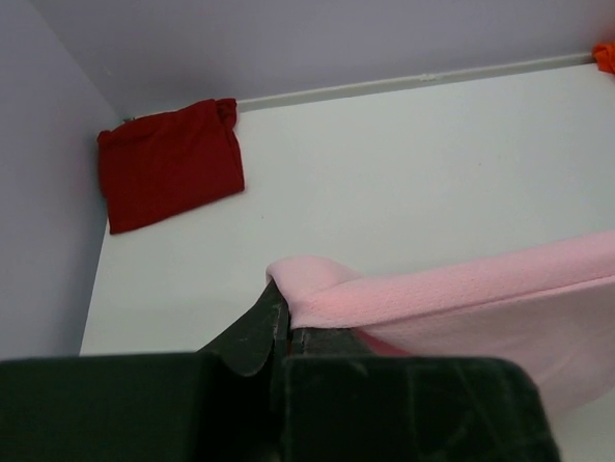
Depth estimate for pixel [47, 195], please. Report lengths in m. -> The depth is 0.624 m.
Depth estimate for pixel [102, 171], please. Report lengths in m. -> The depth is 0.721 m.
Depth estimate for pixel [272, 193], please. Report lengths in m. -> The depth is 0.690 m.
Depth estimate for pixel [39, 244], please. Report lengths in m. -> The depth is 0.597 m.
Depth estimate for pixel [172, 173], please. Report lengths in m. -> The depth is 0.707 m.
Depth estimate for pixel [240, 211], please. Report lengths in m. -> The depth is 0.681 m.
